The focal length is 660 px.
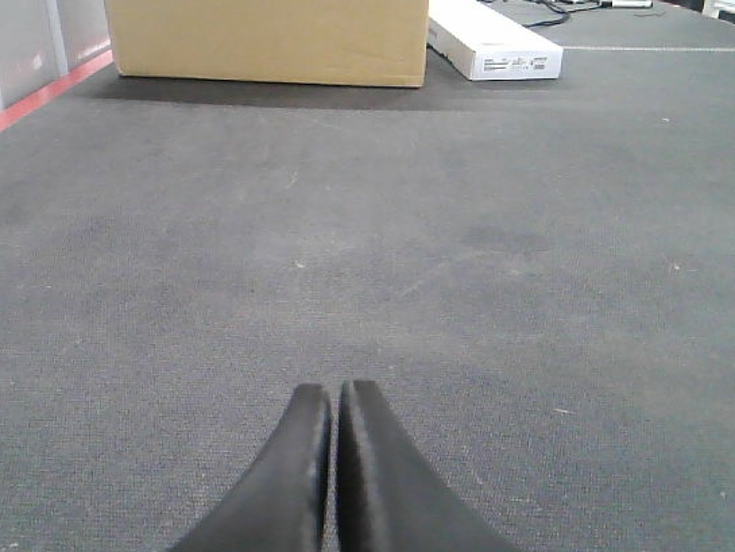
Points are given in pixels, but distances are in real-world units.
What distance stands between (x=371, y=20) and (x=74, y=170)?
47.1 cm

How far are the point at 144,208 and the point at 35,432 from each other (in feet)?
0.911

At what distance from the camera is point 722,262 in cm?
51.9

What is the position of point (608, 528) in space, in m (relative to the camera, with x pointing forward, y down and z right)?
(0.299, 0.109, 0.104)

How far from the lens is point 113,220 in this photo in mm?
551

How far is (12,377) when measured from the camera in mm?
369

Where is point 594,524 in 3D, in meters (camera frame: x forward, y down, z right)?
(0.300, 0.108, 0.098)

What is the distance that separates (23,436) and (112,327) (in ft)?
0.321

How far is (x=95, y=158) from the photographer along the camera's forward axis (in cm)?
68.0

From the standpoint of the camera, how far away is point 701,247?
1.771 ft

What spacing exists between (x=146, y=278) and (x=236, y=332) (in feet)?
0.322

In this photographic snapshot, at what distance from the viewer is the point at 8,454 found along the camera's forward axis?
320 millimetres

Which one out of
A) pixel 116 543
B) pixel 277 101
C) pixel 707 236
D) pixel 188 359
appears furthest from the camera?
pixel 277 101

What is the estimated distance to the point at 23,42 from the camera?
939 mm

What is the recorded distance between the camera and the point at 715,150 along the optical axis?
2.463 feet

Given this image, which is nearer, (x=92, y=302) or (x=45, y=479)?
(x=45, y=479)

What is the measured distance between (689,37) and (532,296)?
45.70 inches

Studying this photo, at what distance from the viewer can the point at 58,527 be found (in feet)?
0.936

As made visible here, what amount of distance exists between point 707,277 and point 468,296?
0.178 metres

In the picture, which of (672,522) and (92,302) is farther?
(92,302)

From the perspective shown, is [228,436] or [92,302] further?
[92,302]

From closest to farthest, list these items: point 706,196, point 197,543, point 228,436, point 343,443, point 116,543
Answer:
point 197,543
point 343,443
point 116,543
point 228,436
point 706,196

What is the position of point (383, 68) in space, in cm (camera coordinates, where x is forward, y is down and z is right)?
(95.1, -29.7, 2.3)
